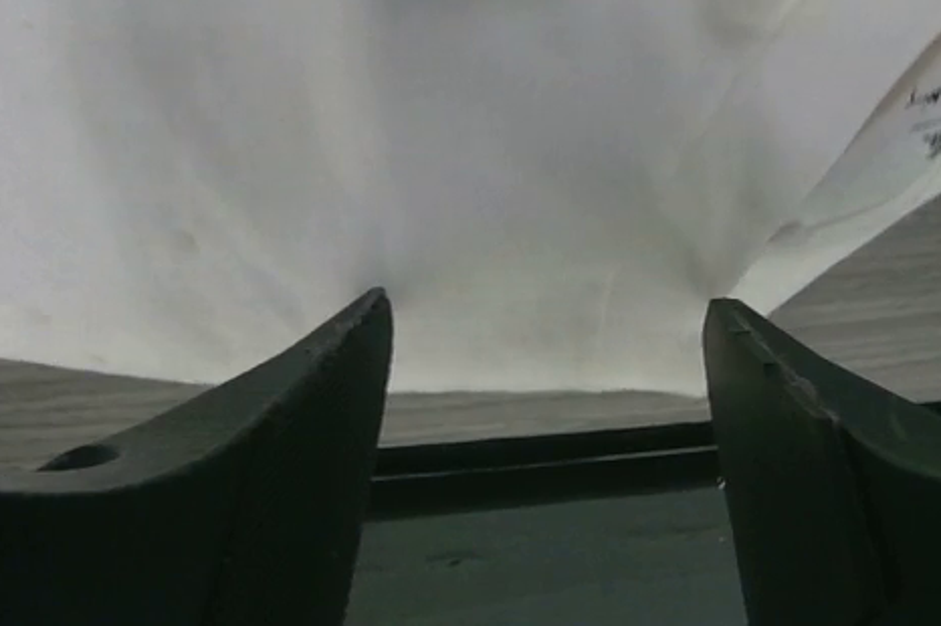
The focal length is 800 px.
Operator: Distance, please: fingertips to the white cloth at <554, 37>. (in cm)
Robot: Roughly 5.2 centimeters.
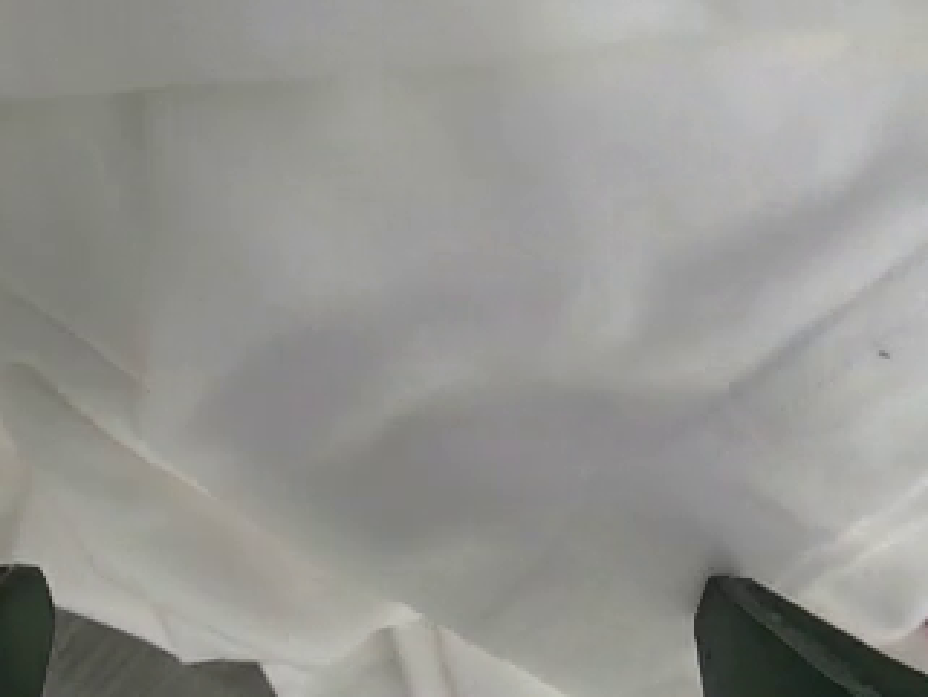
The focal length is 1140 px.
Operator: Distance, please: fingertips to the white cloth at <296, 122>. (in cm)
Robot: Roughly 6.5 centimeters.
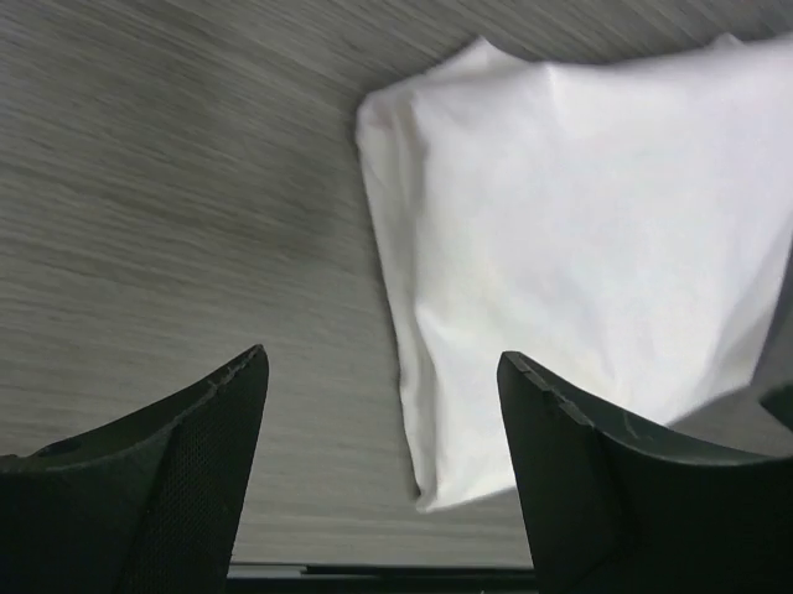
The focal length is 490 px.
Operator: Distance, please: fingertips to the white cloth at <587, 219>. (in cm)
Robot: Roughly 13.2 centimeters.
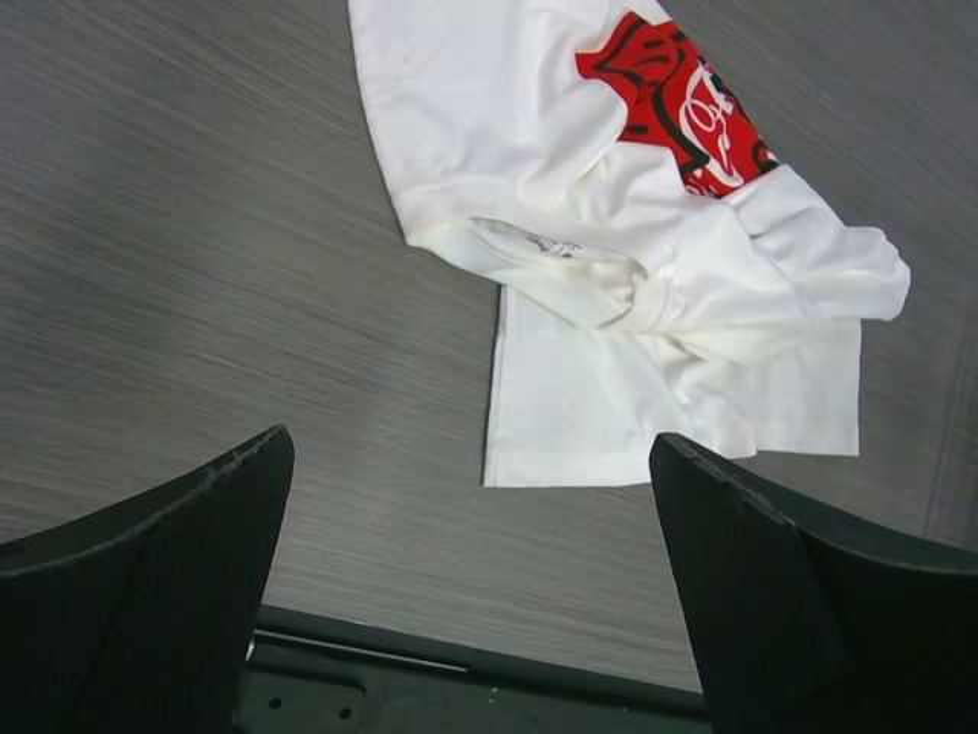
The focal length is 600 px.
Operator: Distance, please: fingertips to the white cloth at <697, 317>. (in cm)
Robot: Roughly 29.7 centimeters.
